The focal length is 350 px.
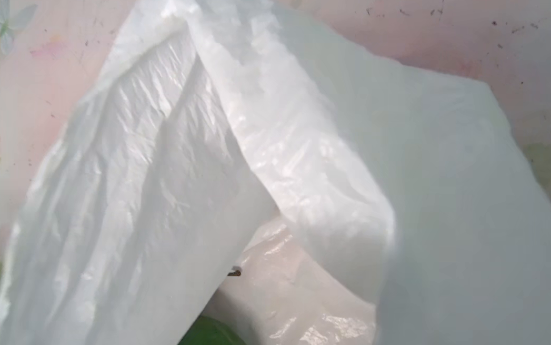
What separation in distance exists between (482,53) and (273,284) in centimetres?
25.2

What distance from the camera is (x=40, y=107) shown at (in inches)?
18.15

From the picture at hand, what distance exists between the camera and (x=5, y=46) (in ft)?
1.687

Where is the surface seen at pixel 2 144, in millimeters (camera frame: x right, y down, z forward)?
(-395, -38, 464)

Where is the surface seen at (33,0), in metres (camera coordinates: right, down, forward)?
(-0.381, -0.252, 0.518)

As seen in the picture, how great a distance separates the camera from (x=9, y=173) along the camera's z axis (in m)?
0.448

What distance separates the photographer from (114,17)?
0.458 meters

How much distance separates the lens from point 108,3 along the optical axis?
46.8 centimetres

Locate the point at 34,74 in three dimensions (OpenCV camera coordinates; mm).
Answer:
(-354, -135, 480)

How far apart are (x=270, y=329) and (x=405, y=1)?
0.304m

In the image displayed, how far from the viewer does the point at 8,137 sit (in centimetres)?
46.5

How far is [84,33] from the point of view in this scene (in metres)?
0.468

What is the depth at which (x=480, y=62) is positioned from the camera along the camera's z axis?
322 mm

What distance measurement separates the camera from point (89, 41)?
462 millimetres

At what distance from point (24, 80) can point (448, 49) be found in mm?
538
